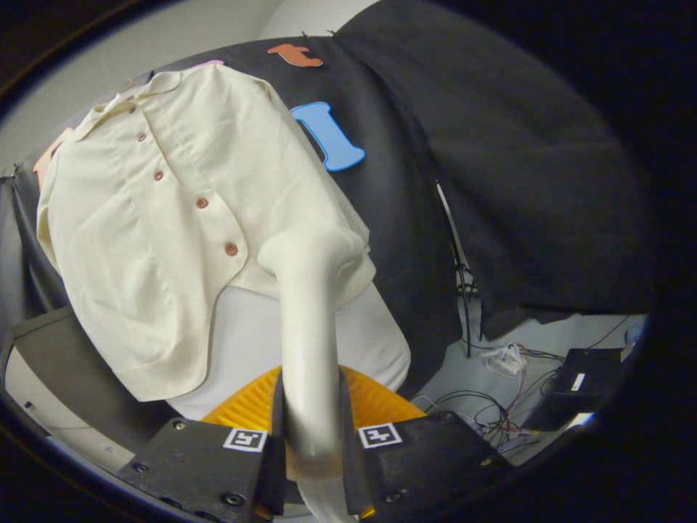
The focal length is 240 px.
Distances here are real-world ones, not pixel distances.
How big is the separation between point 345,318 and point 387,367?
11.8 cm

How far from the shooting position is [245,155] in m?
0.262

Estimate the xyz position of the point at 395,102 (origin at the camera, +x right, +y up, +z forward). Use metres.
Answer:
(0.217, 0.722, 0.727)

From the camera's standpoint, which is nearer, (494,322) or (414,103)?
(414,103)

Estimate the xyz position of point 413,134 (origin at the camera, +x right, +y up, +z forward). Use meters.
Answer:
(0.268, 0.555, 0.766)

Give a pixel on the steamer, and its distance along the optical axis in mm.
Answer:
(308, 306), 137 mm

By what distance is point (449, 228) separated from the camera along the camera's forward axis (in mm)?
977

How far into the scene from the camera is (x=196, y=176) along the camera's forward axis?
238 mm

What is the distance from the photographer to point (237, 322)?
0.248 m

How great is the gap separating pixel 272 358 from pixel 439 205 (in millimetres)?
852

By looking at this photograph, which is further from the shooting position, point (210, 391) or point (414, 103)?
point (414, 103)

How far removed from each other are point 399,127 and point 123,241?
89.6 cm

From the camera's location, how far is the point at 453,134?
73.2 centimetres

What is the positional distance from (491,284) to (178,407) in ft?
4.280

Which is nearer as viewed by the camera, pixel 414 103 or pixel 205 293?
pixel 205 293

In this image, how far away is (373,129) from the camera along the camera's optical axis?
70.7 cm

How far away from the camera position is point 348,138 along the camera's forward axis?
2.328 feet

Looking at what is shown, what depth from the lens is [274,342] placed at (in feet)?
0.860

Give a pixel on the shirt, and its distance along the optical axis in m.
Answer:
[170,218], 0.219 m
